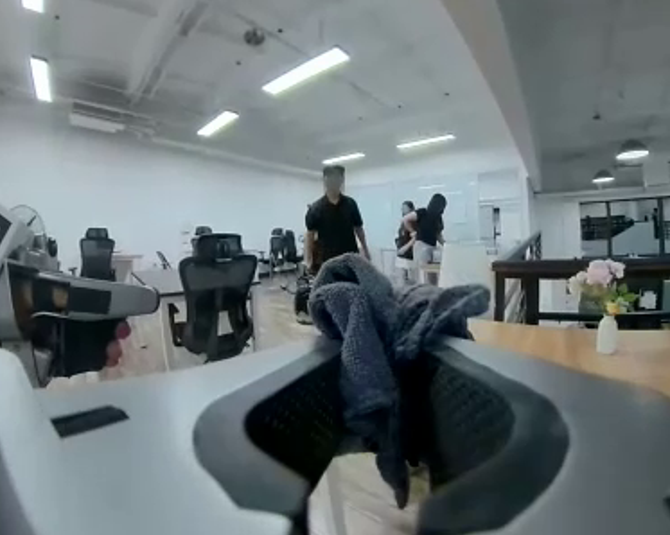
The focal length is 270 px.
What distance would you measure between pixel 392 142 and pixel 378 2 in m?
3.823

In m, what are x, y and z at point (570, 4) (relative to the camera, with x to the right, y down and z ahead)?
(2.325, -2.569, 1.242)

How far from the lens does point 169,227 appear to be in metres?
4.920

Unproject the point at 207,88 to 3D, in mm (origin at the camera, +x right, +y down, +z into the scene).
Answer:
(-2333, -2885, 3909)

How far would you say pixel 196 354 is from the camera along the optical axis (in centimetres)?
177.4

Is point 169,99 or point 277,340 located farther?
point 169,99

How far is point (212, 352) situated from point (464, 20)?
2364 millimetres

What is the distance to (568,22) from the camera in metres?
1.476

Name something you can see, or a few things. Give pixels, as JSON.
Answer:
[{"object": "dark blue-grey cloth", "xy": [376, 338]}]

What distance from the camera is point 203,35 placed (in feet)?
8.325

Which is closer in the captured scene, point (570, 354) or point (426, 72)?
point (570, 354)

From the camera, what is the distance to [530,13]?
1556 mm

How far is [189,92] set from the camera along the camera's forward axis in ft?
13.008

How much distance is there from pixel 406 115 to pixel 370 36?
265.5 centimetres

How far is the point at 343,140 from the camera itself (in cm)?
625.4

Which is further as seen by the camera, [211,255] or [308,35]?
[308,35]

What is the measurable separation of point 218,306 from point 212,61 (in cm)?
356.7

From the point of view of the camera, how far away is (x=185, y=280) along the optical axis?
165.5cm
